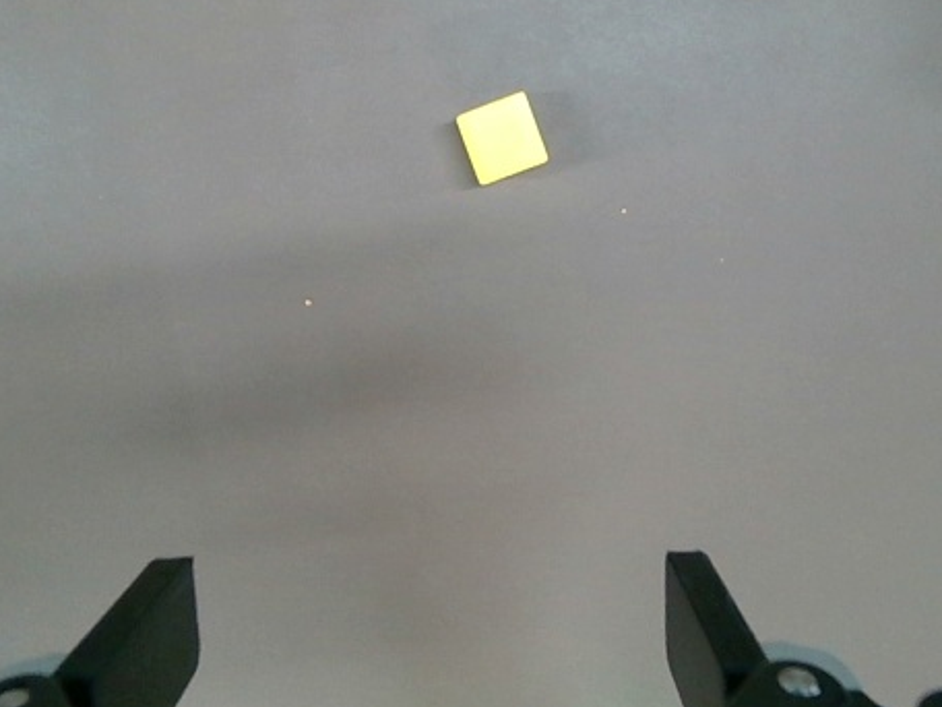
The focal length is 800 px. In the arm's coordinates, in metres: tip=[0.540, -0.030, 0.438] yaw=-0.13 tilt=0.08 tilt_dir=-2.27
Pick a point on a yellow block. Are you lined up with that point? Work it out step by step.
Yellow block: pixel (500, 131)
Going straight down, the gripper lands at: (488, 252)
Gap right in the image ≈ 0.011 m
Gap up in the image ≈ 0.089 m
Image right, in the arm's axes = (cos(yaw), sin(yaw)) = (cos(-0.13), sin(-0.13)) = (0.992, -0.130)
Image up, in the arm's axes = (-sin(yaw), cos(yaw)) = (0.130, 0.992)
Move = gap right * image right + gap up * image up = 0.011 * (0.992, -0.130) + 0.089 * (0.130, 0.992) = (0.022, 0.087) m
Target = tip + move = (0.540, -0.030) + (0.022, 0.087) = (0.562, 0.057) m
Distance to move = sqrt(0.022^2 + 0.087^2) = 0.090 m
Lined up (within 0.02 m)? 0.090 >= 0.02, so no
